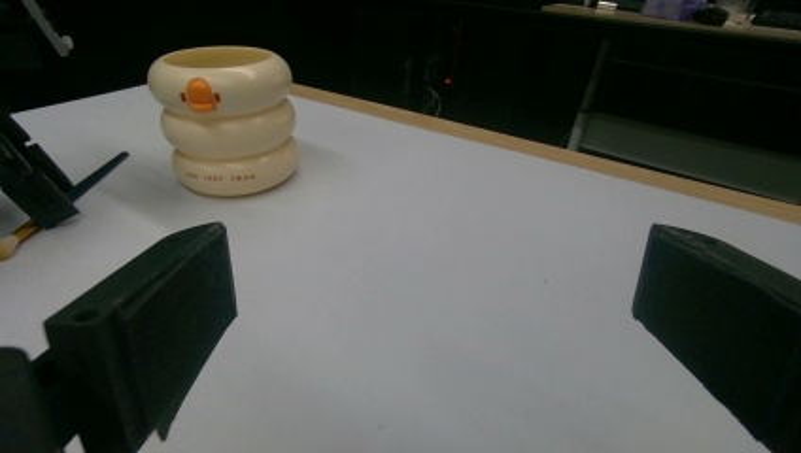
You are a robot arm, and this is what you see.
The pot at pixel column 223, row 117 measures 9.8 cm across.
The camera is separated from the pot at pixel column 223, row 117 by 29.0 cm.
